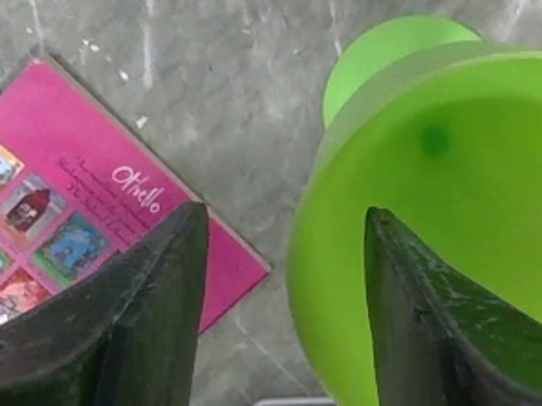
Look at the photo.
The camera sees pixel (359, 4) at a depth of 27.4 centimetres.
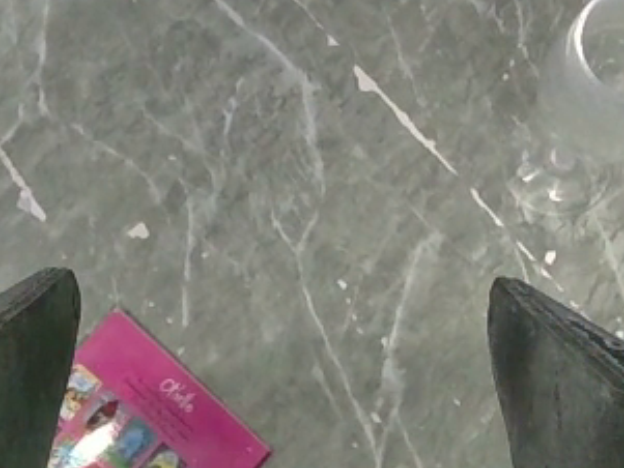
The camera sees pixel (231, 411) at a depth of 49.6 centimetres.
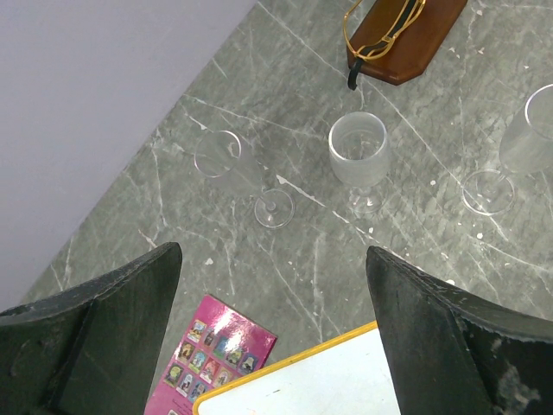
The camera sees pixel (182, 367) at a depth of 51.0 centimetres.
